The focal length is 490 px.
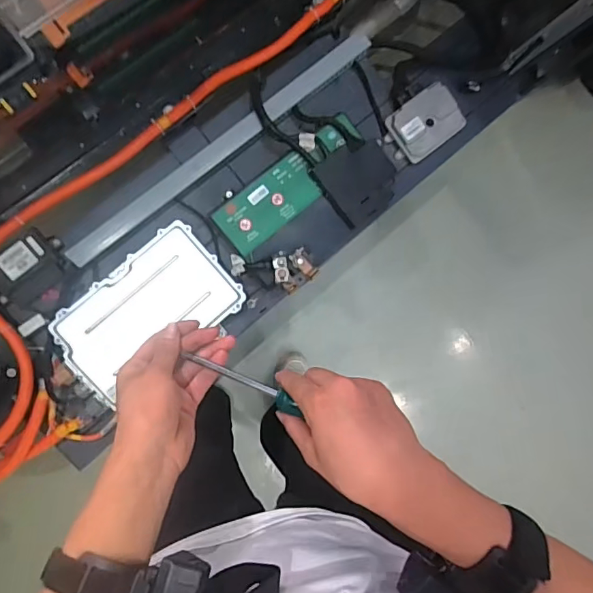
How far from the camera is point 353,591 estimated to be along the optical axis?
14.85 inches

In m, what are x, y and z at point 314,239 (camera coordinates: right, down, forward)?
(0.037, -0.116, 0.989)

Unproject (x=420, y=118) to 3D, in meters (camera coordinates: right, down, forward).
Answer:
(0.261, -0.376, 1.025)

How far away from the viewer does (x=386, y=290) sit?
1.384 m

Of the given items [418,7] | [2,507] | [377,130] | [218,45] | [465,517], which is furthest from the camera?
[418,7]

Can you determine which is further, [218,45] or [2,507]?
[2,507]

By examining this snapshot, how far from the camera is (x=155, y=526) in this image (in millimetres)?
355

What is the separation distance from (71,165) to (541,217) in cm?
116.3

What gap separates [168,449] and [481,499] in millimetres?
233

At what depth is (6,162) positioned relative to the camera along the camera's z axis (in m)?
0.934

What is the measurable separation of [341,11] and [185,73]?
356 mm

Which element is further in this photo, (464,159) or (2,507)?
(464,159)

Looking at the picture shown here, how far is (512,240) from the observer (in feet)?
4.477

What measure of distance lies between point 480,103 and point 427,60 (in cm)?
15.2

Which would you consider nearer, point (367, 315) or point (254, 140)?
point (254, 140)

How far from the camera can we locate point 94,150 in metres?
0.925

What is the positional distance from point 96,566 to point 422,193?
4.013 ft

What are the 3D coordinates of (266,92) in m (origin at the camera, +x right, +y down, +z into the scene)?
(-0.062, -0.417, 0.992)

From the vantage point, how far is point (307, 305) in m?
1.376

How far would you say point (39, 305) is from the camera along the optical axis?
927 mm

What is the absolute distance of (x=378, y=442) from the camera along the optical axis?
34.5 cm

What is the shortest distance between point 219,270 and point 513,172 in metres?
0.934

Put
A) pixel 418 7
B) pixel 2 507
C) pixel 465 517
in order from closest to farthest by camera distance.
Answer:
1. pixel 465 517
2. pixel 2 507
3. pixel 418 7
